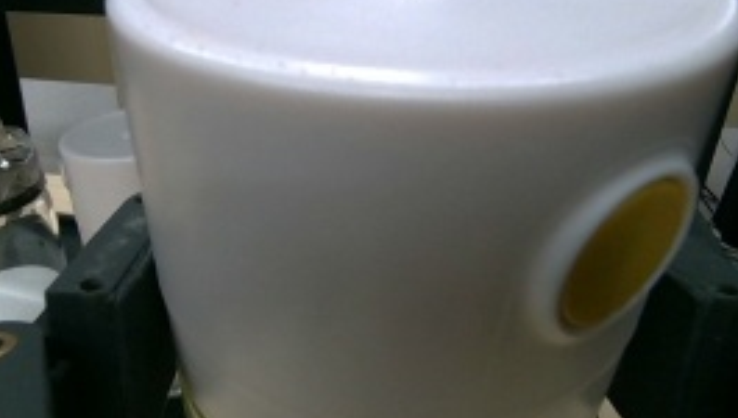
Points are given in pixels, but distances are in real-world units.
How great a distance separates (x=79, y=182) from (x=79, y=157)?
0.42 inches

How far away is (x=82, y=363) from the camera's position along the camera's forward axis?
0.219 feet

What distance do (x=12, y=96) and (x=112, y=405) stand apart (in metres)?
1.438

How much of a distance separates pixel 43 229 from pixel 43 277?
2.4 centimetres

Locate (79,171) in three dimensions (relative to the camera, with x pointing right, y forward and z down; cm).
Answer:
(-11.1, 22.3, -1.4)

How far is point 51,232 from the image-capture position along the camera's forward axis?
29.4 centimetres

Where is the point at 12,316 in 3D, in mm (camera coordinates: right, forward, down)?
(-174, 283, 53)

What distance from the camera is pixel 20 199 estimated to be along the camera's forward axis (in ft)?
0.878

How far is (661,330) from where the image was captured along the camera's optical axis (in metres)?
0.074

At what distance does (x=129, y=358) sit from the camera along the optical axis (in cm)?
6.8

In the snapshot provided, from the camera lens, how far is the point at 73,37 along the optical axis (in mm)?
1644

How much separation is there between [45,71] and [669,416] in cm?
196.0

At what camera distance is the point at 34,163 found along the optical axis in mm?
277

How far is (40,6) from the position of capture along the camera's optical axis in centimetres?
33.4

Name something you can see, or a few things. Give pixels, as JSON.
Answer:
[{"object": "white cap", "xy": [399, 193]}]
